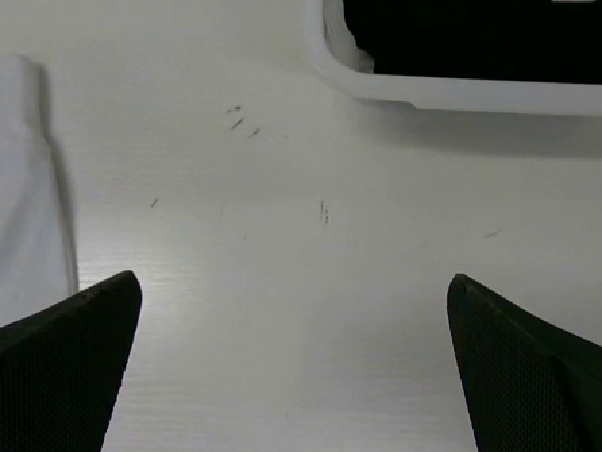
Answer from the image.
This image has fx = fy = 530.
Question: Could you tell me how far apart the surface at (566,448) and the surface at (111,14) really are? Tell me briefly.
Answer: approx 40.3 centimetres

Question: Which is closer to where the photo was taken from, the surface at (566,448) or the surface at (111,14)? Tell me briefly.
Answer: Closer: the surface at (566,448)

Question: Let me know the depth of the surface at (253,128). Tell me briefly.
Answer: About 37.8 centimetres from the camera.

Question: Can you tell me whether the surface at (342,72) or the surface at (46,293) is closer to the camera? Tell me briefly.
Answer: The surface at (342,72) is nearer.

Question: Length of the straight line joining the surface at (46,293) and the surface at (479,278)? Tell me briefly.
Answer: Roughly 29.6 centimetres.

Question: For the log: distance between the surface at (253,128) and the surface at (342,72)? Tell me briefly.
Answer: About 11.6 centimetres, straight-line.

Question: How far does the camera sit from the surface at (479,278)? Tell me briefly.
Answer: It's 36.9 centimetres away.

